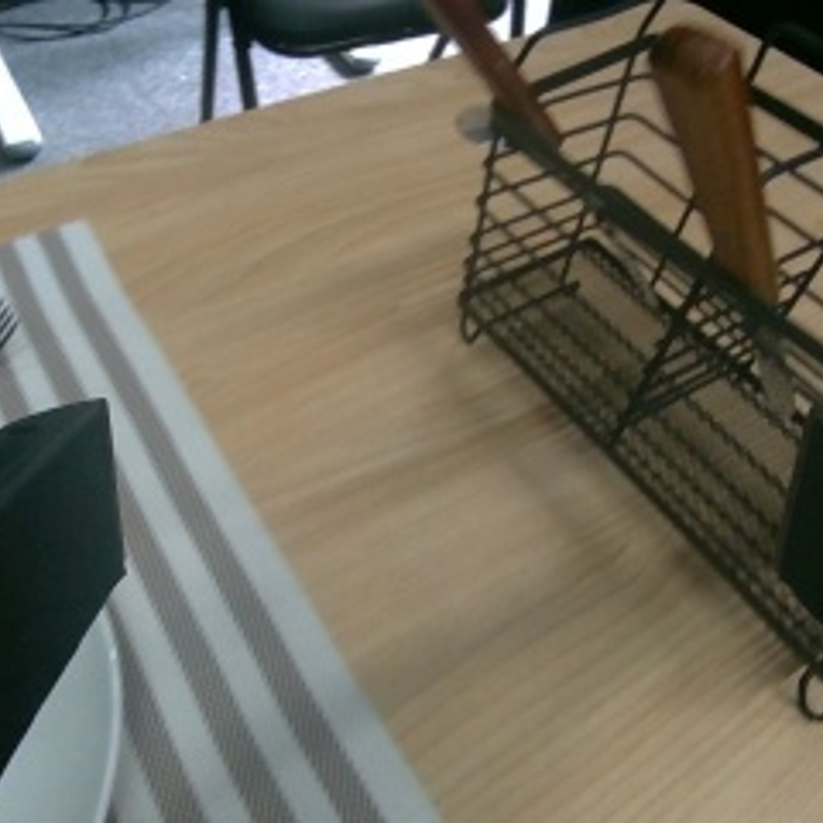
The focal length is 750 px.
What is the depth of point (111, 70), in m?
1.641
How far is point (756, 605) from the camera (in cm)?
24.1
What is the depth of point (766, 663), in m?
0.261
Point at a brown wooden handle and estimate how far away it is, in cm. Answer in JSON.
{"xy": [697, 60], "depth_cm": 13.1}
